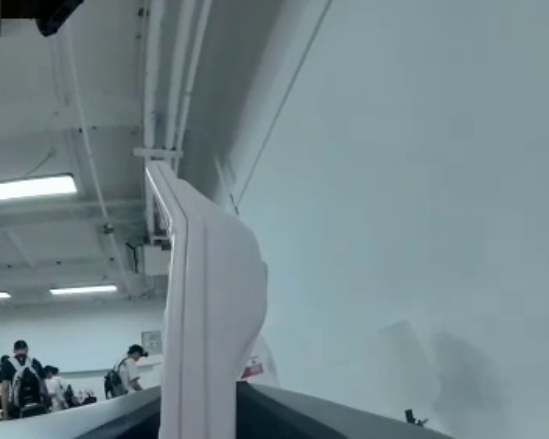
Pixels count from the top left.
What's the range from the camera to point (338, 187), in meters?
0.840 meters
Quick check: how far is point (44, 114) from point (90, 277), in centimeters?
296.8 centimeters
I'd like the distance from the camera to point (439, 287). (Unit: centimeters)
51.3 centimeters
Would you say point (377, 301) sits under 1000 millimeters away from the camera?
yes
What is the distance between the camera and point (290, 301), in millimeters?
1054 millimeters
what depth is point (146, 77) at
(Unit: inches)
49.7 inches
